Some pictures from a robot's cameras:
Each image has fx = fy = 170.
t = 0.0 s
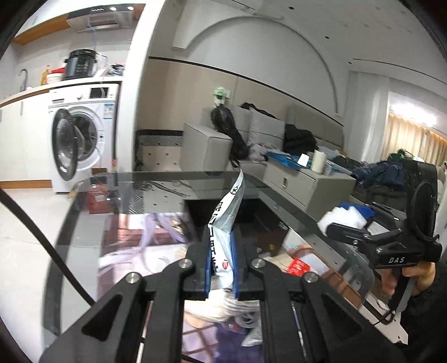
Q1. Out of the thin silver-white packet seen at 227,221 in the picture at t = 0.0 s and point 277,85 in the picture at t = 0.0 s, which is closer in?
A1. thin silver-white packet seen at 227,221 in the picture at t = 0.0 s

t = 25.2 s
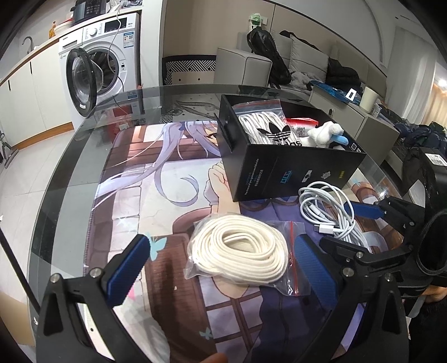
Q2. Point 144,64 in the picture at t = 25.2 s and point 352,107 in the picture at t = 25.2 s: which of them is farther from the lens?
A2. point 144,64 in the picture at t = 25.2 s

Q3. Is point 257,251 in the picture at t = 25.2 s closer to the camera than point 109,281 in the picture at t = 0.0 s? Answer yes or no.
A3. yes

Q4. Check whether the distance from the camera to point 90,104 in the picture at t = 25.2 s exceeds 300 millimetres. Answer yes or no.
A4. yes

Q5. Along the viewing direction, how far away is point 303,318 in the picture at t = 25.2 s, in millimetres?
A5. 104

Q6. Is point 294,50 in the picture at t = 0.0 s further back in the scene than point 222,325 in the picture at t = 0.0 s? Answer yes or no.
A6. yes

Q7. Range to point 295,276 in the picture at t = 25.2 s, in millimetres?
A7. 130

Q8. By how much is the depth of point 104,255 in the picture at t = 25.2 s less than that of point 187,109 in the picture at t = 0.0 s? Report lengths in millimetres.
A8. 1564

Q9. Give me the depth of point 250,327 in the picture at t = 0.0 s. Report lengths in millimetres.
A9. 167

